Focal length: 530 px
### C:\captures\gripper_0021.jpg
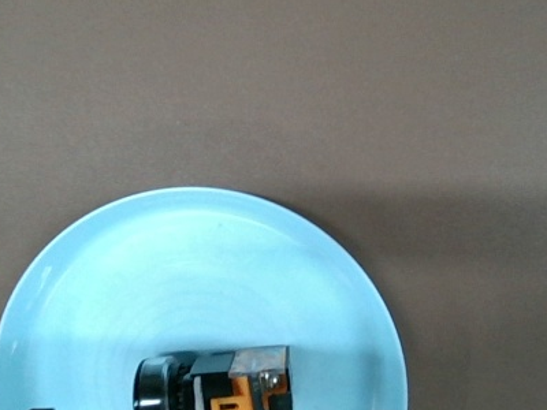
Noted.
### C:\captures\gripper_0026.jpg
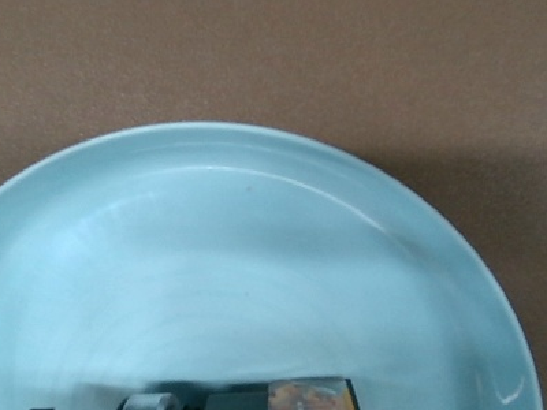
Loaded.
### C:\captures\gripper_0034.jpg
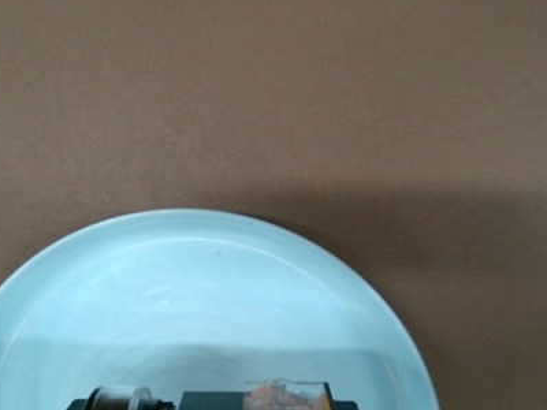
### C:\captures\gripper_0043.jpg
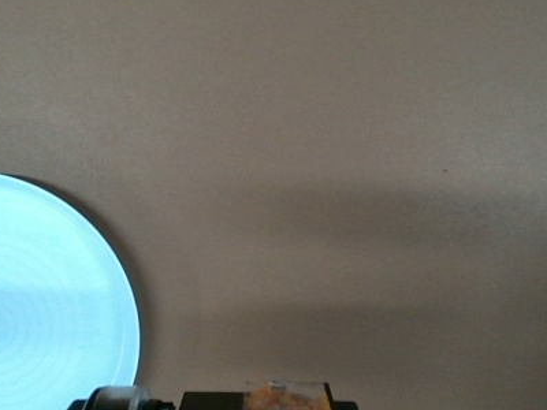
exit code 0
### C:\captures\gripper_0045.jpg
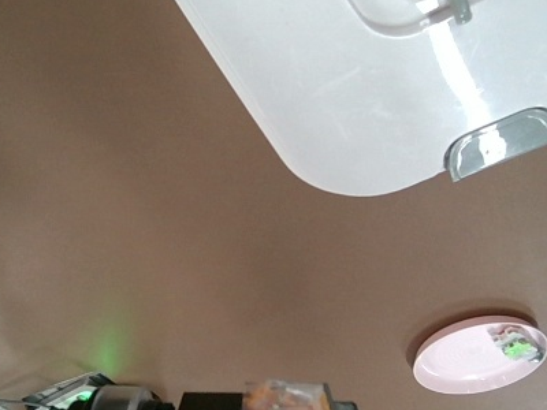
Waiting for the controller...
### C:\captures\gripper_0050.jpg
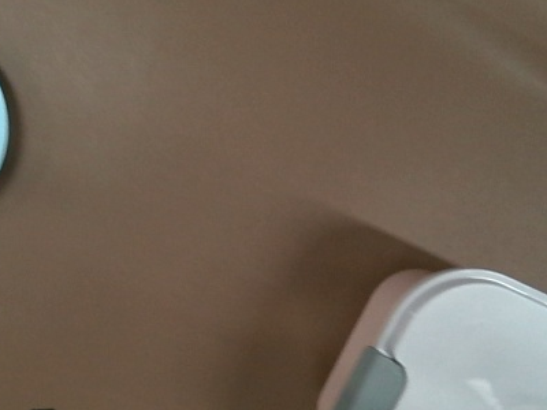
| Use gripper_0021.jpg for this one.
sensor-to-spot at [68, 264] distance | 23.5 centimeters |
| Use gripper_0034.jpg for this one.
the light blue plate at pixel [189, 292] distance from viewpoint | 19.8 centimeters |
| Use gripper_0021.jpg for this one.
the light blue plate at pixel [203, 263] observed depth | 24.0 centimeters |
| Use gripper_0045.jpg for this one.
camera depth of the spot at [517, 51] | 28.2 centimeters |
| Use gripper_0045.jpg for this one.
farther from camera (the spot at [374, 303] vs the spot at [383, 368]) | The spot at [383, 368] |
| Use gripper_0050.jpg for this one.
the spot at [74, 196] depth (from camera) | 50.0 centimeters |
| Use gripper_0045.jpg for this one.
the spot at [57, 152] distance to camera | 48.8 centimeters |
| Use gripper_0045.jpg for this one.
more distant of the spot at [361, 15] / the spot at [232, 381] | The spot at [232, 381] |
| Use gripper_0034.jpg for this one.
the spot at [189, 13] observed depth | 20.0 centimeters |
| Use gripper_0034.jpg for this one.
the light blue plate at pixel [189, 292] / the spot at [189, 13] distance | 10.4 centimeters |
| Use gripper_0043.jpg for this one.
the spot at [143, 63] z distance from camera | 30.1 centimeters |
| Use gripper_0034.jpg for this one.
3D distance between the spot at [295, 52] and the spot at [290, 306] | 9.5 centimeters |
